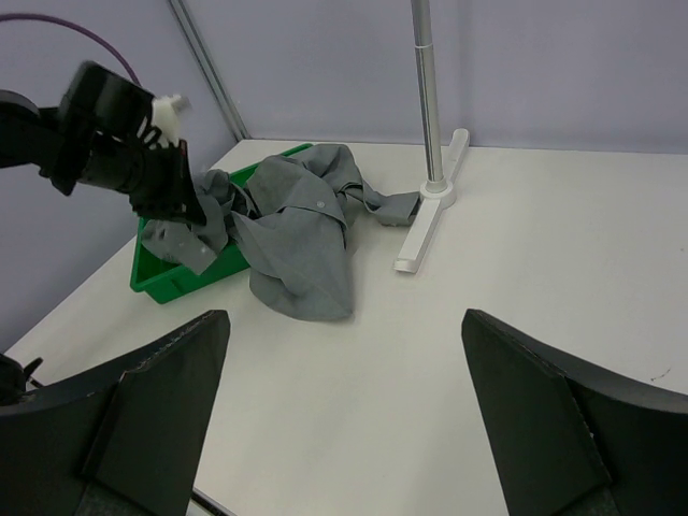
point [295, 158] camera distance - 27.8 in.
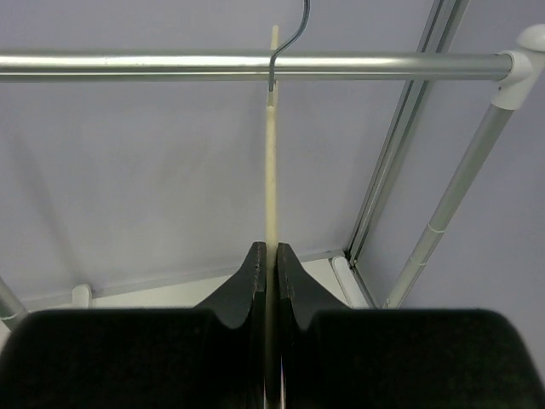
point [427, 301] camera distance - 22.7 in.
